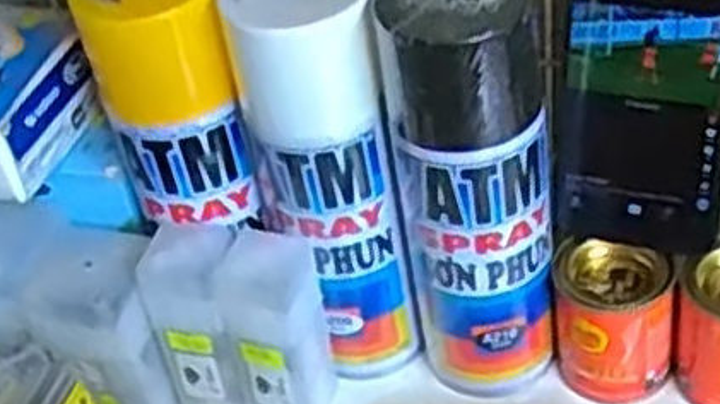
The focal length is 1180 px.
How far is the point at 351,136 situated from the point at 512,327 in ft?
0.393

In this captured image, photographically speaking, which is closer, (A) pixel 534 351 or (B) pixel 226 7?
(B) pixel 226 7

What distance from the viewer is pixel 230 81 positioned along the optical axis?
1.674 ft

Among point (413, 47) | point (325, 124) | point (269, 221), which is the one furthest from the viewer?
point (269, 221)

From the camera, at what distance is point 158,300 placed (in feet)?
1.788

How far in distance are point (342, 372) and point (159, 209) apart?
0.391ft

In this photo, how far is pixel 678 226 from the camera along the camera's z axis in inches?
20.45

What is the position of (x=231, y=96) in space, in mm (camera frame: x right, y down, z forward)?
(-54, -44, 513)

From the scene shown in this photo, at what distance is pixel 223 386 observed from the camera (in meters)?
0.567

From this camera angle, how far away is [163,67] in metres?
0.505

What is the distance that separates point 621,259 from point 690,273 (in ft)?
0.107

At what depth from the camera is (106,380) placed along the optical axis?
56.1 centimetres

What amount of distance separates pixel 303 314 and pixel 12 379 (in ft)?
0.441

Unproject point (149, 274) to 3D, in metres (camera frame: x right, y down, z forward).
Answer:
(-0.092, 0.032, 0.530)

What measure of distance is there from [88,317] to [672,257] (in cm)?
26.4

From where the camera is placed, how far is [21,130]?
1.784 ft

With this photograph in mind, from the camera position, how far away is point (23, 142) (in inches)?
21.44

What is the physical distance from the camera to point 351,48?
0.479m

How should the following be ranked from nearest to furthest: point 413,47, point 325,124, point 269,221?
point 413,47
point 325,124
point 269,221

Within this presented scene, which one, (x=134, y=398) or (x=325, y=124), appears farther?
(x=134, y=398)

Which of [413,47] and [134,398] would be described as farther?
[134,398]

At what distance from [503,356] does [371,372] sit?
0.072 meters

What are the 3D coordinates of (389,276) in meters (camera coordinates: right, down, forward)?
(0.014, 0.035, 0.555)
